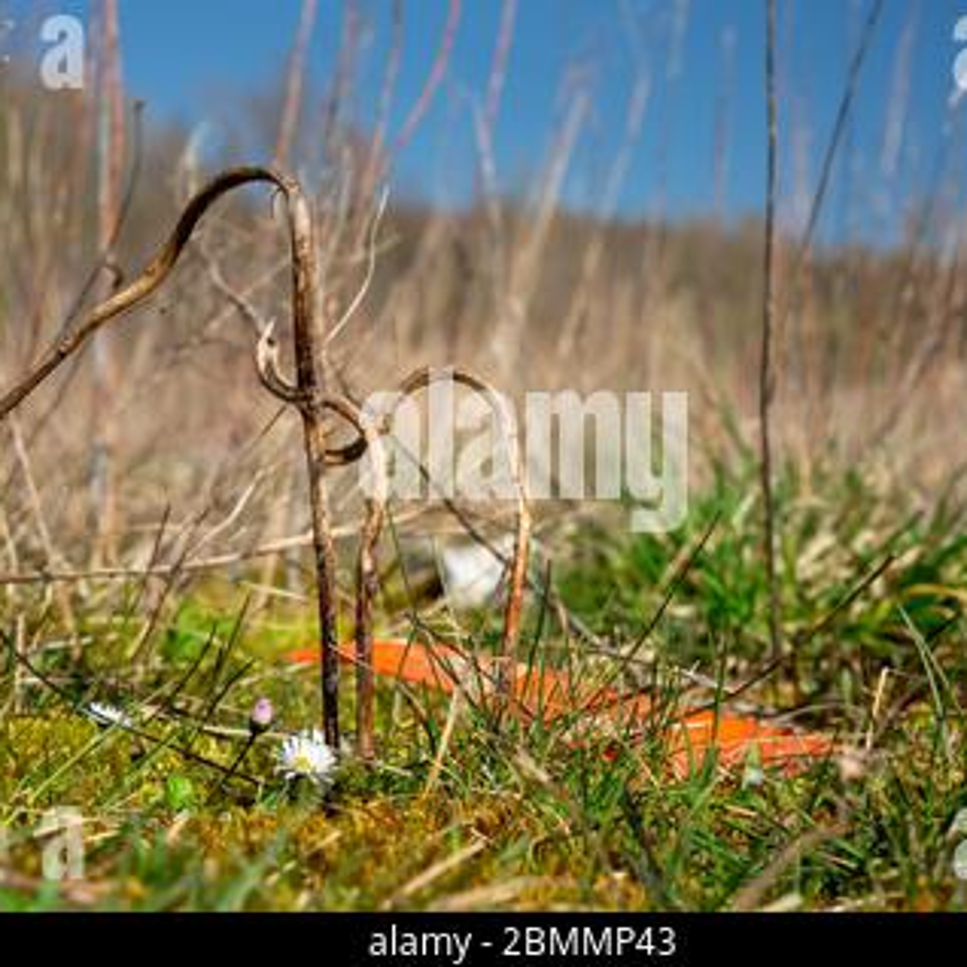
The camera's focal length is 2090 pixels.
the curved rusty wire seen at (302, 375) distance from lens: 0.838 m
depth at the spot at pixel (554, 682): 0.965 m
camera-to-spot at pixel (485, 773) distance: 0.906 m
